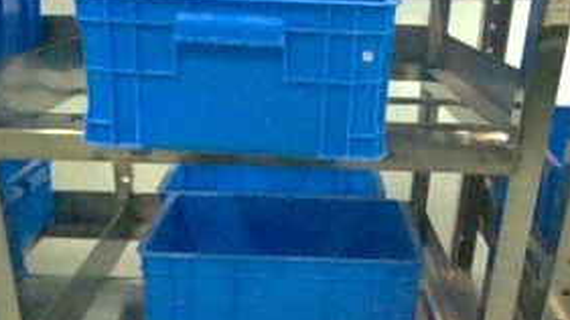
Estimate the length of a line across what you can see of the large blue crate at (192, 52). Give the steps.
Actual span ≈ 30.2 cm
Edges: (85, 48), (389, 60)
Span in the image = √((389 - 85)² + (60 - 48)²) = 304 px
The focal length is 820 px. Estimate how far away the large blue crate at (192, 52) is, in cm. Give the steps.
Depth = focal length · actual span / span in the image = 820 · 30.2 / 304 = 81.5 cm
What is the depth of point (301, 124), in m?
0.825
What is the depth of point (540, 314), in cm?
109.0
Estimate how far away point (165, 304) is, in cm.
123.4
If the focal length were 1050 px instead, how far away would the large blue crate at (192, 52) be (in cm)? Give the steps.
Depth = focal length · actual span / span in the image = 1050 · 30.2 / 304 = 104.3 cm
